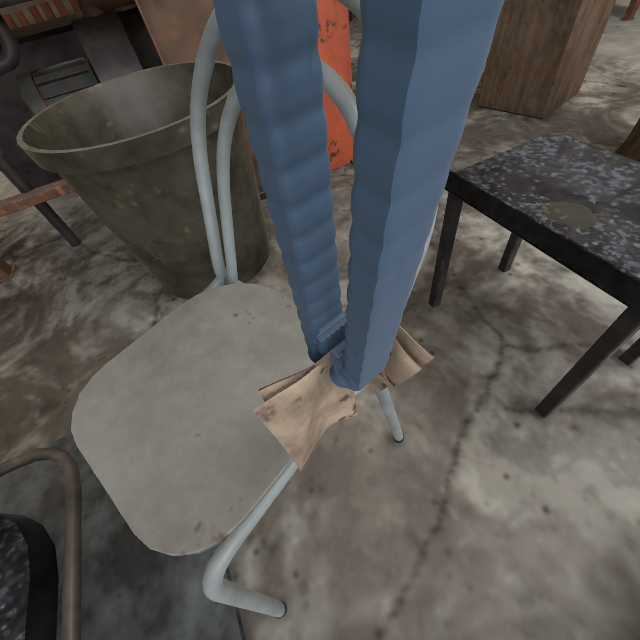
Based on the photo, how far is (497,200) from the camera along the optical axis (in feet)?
2.136

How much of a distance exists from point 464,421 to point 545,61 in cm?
189.2

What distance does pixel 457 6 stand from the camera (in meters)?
0.070

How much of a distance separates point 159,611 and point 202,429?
1.743 feet

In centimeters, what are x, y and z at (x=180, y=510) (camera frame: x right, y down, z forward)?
(-17.8, 24.3, 41.8)

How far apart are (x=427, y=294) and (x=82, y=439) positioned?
1026mm

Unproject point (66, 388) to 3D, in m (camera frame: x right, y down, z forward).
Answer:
(-0.869, 0.235, 1.124)

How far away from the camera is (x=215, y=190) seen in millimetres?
992

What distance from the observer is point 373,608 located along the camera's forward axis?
669mm

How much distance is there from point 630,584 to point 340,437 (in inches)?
24.99

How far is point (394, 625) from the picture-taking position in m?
0.649

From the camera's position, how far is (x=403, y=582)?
2.255ft

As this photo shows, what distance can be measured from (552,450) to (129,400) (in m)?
0.934

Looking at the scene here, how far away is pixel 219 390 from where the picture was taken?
1.699 feet

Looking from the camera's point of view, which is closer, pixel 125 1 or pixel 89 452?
pixel 89 452

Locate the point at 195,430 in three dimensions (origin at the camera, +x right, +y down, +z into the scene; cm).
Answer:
(-18.3, 16.2, 48.2)

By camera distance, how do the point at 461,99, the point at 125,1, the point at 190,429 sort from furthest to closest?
the point at 125,1
the point at 190,429
the point at 461,99

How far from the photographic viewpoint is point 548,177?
74.0 centimetres

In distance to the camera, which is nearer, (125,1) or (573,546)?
(573,546)

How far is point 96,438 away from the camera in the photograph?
1.629 feet

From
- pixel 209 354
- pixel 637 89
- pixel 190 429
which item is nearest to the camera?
pixel 190 429

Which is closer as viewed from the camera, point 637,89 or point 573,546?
point 573,546

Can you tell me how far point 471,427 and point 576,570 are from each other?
322mm
